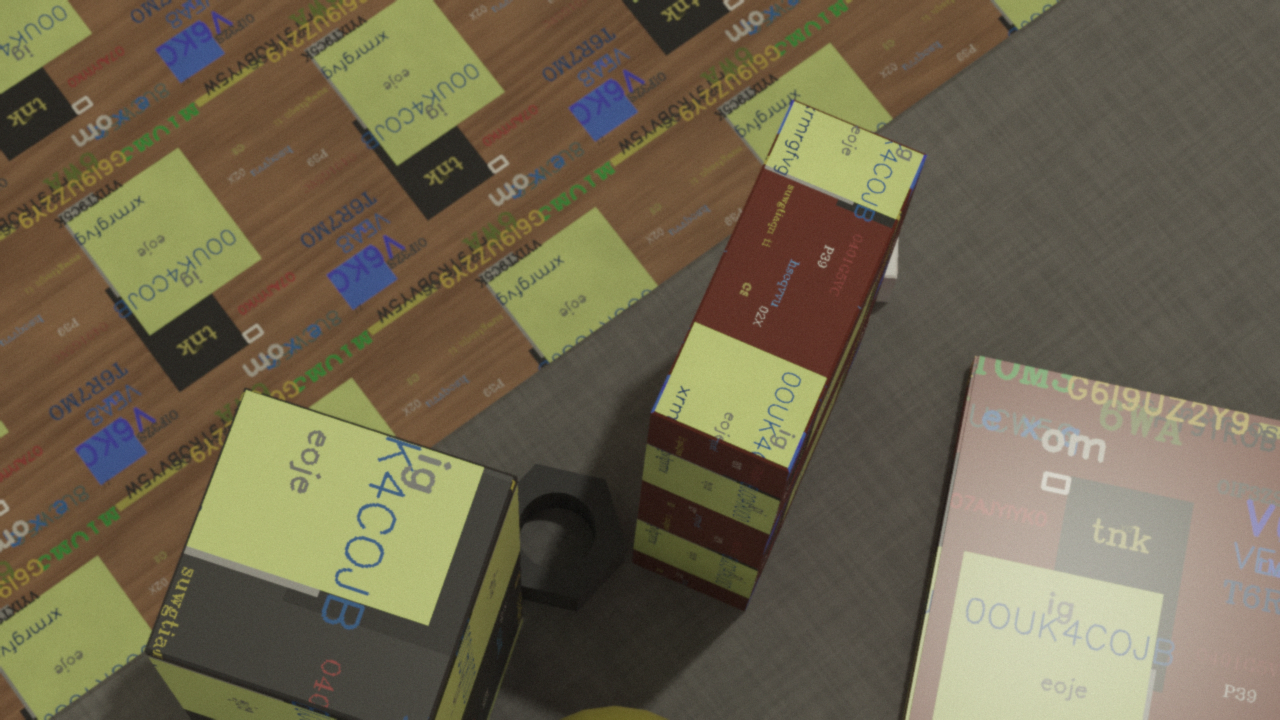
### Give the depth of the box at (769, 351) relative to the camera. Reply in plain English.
As far as I can tell, the box at (769, 351) is 76.1 cm from the camera.

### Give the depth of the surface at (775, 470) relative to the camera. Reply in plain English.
As far as I can tell, the surface at (775, 470) is 75.6 cm from the camera.

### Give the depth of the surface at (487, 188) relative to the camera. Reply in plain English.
As far as I can tell, the surface at (487, 188) is 170.3 cm from the camera.

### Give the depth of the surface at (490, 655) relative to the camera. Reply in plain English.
As far as I can tell, the surface at (490, 655) is 83.7 cm from the camera.

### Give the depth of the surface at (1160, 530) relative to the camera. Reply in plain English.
As far as I can tell, the surface at (1160, 530) is 92.0 cm from the camera.

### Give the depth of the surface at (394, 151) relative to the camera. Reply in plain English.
As far as I can tell, the surface at (394, 151) is 170.8 cm from the camera.

